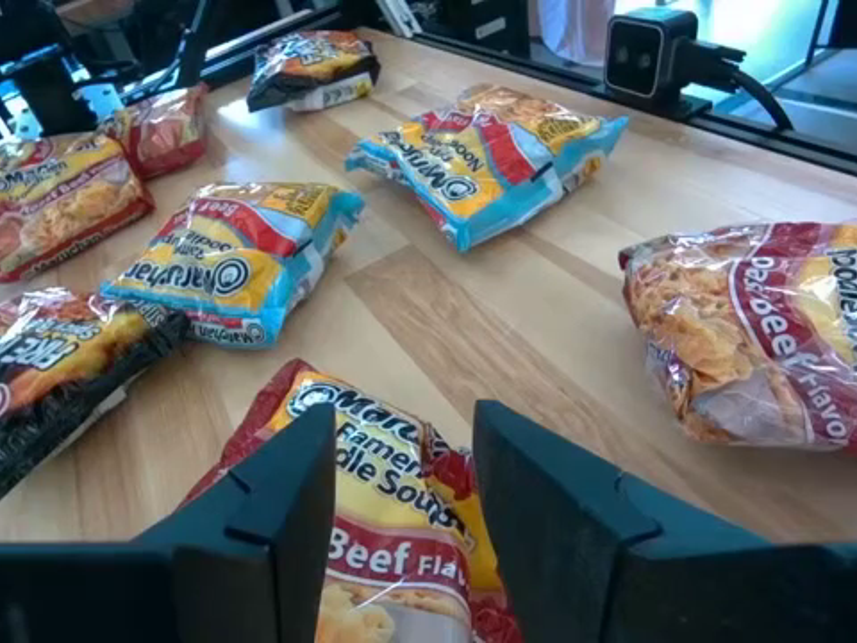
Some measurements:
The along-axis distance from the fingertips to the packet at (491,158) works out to 243 millimetres.
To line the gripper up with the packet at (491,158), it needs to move 70 millimetres to the right.
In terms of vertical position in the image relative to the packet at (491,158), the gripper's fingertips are further down.
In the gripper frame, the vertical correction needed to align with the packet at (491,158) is 34 millimetres up.
